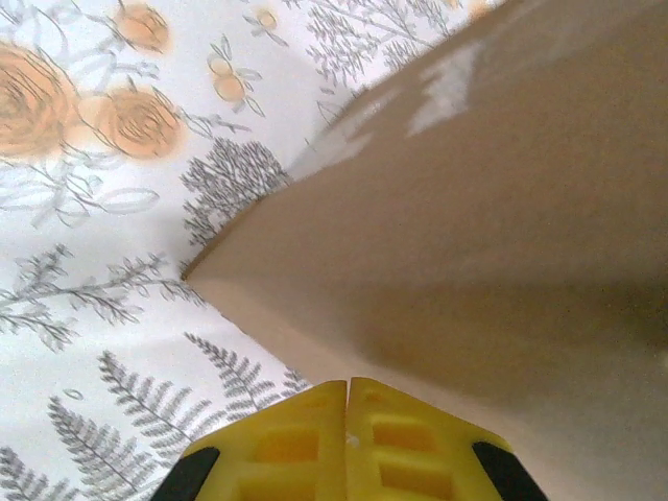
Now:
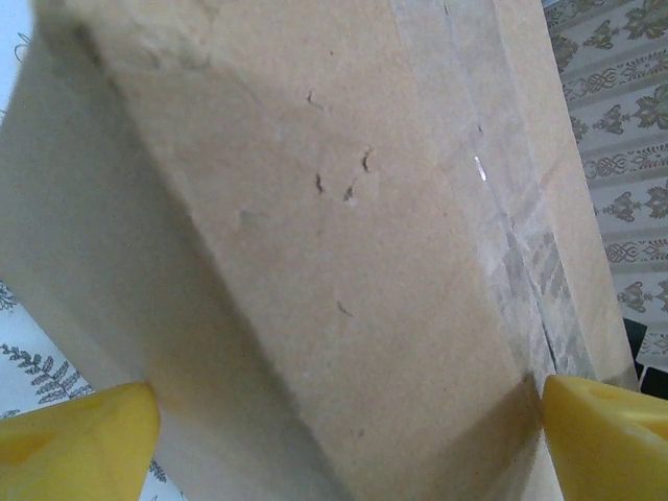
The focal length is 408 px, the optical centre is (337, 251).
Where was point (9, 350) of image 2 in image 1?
[203, 343]
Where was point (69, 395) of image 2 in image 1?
[249, 390]
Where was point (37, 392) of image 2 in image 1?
[223, 386]
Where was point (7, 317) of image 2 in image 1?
[201, 313]
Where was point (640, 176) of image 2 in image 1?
out of view
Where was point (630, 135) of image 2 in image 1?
out of view
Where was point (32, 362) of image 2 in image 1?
[220, 356]
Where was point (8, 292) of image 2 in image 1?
[202, 289]
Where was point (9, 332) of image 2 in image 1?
[203, 327]
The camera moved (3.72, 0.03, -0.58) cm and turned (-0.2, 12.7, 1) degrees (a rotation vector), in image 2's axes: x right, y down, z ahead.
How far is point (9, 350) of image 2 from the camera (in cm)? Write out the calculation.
Match in image 1: (203, 343)
Lens distortion: small
Without the rotation = (203, 343) rotated by (0.2, -12.7, -1) degrees = (95, 355)
Disparity in x = 95 − 9 = 86 px
Pixels from centre = 95 − 337 = -242 px
Depth = (focal length × move right − pixels from centre × move ahead) ÷ disparity = (408 × 3.72 − (-242) × (-0.58)) ÷ 86 = (1517.76 − 140.36) ÷ 86 = 1377.4 ÷ 86 = 16.0 cm
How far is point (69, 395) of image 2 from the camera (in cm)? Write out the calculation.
Match in image 1: (249, 390)
Lens distortion: small
Without the rotation = (249, 390) rotated by (0.2, -12.7, -1) degrees = (151, 401)
Disparity in x = 151 − 69 = 82 px
Pixels from centre = 151 − 337 = -186 px
Depth = (focal length × move right − pixels from centre × move ahead) ÷ disparity = (408 × 3.72 − (-186) × (-0.58)) ÷ 82 = (1517.76 − 107.88) ÷ 82 = 1409.88 ÷ 82 = 17.2 cm
